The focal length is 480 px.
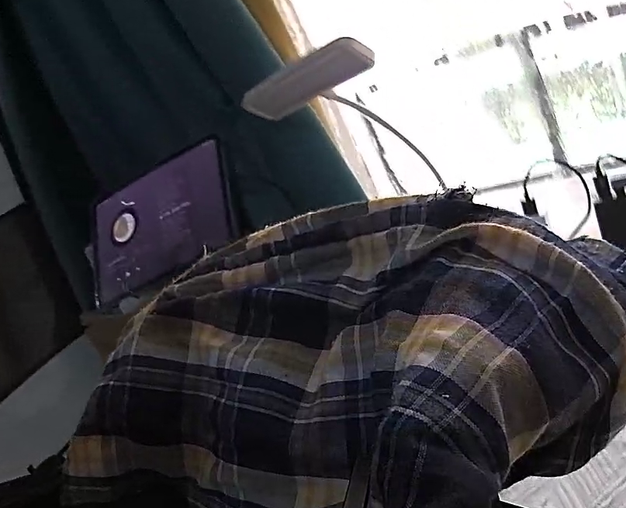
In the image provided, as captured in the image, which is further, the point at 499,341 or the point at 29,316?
the point at 29,316

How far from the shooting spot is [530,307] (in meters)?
0.097

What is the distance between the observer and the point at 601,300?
94 millimetres

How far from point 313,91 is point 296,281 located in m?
0.331

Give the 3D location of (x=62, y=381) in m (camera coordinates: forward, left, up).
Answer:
(0.702, 0.428, -0.184)

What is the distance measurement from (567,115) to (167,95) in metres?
0.515

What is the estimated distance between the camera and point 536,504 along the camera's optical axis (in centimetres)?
22.1

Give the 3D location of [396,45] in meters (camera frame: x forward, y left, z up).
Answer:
(0.562, -0.091, 0.268)

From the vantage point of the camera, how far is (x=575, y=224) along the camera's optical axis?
1.468 feet

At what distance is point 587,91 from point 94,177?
0.774 metres

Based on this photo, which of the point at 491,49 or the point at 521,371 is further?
the point at 491,49

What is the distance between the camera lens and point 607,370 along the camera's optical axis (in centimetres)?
9.0

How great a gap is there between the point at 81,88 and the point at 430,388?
84.9 centimetres

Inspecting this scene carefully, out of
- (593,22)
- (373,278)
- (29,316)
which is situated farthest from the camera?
(29,316)

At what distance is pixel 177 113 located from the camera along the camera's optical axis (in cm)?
64.4

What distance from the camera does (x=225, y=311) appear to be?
15.1 cm

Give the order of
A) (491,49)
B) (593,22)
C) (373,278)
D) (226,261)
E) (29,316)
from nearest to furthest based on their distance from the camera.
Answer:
(373,278) < (226,261) < (593,22) < (491,49) < (29,316)

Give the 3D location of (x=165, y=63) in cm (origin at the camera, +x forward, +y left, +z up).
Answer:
(59.7, 20.9, 26.3)

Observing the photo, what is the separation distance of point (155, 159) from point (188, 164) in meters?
0.122

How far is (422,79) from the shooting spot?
56.3cm

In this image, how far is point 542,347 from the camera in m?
0.091

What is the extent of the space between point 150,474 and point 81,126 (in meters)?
0.776

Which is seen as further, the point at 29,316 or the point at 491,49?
the point at 29,316
